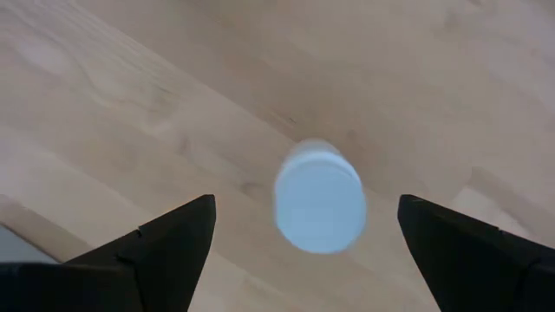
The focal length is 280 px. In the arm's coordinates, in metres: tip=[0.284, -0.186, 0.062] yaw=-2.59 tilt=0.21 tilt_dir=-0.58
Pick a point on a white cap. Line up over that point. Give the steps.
White cap: at (318, 193)
Going straight down, the gripper lands at: (306, 204)
Offset right in the image: about 0.005 m
Offset up in the image: about 0.006 m
Image right, in the arm's axes = (cos(yaw), sin(yaw)) = (cos(-2.59), sin(-2.59)) = (-0.852, -0.524)
Image up, in the arm's axes = (-sin(yaw), cos(yaw)) = (0.524, -0.852)
Move = offset right * image right + offset up * image up = 0.005 * (-0.852, -0.524) + 0.006 * (0.524, -0.852) = (-0.001, -0.008) m
New position = tip + move = (0.284, -0.186) + (-0.001, -0.008) = (0.283, -0.194) m
Distance to move = sqrt((-0.001)^2 + (-0.008)^2) = 0.008 m
Already lined up (within 0.02 m)? 0.008 < 0.02, so yes
